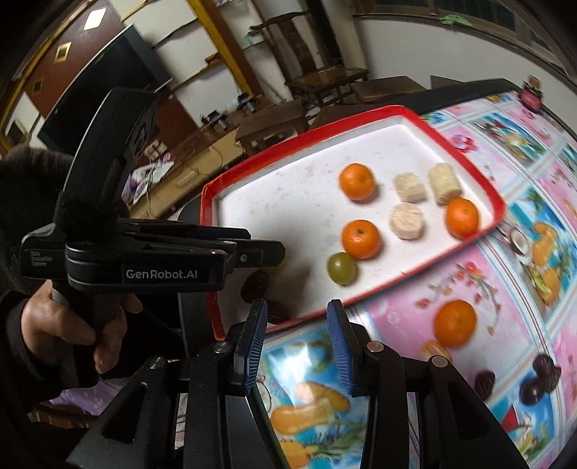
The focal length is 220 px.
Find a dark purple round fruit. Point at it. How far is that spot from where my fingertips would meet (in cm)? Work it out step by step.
Where the fingertips would meet: pixel (296, 309), depth: about 12.9 cm
Dark purple round fruit: pixel (255, 285), depth: about 19.4 cm
Forward = object depth - fingertip depth = 19.4 - 12.9 = 6.5 cm
Right of the fingertips: about -3.6 cm
Down from the fingertips: about -0.3 cm
Straight-line distance = sqrt(forward^2 + right^2 + down^2) = sqrt(6.5^2 + (-3.6)^2 + (-0.3)^2) = 7.4 cm
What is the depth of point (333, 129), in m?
0.257
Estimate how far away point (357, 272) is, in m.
0.186
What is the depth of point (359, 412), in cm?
13.2
